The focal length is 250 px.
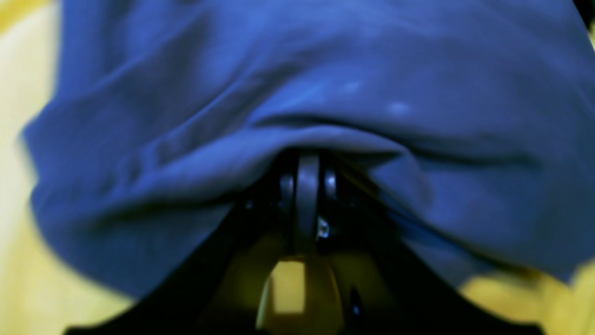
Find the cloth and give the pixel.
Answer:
(298, 83)

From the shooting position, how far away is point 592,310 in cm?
10.1
